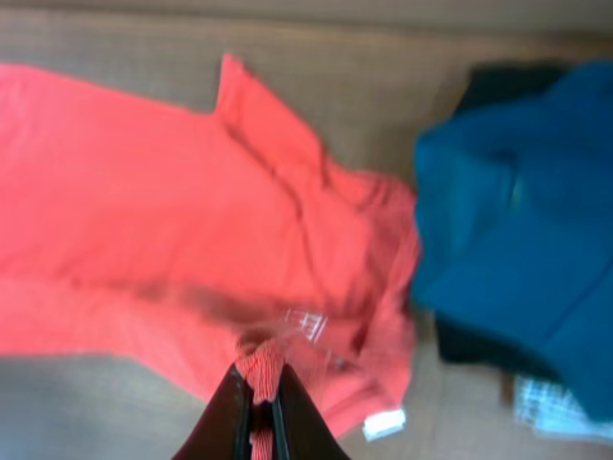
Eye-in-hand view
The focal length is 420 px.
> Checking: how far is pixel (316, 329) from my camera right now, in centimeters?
The camera is 36.3 cm from pixel (316, 329).
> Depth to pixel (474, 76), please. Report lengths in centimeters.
Roughly 37.7 cm.
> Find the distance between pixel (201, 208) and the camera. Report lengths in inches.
That's 15.2 in.
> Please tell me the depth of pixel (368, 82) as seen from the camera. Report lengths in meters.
0.406 m or so.
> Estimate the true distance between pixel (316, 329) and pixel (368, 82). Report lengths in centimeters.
Best guess: 23.8 cm.
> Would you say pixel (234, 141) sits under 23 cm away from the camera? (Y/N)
N
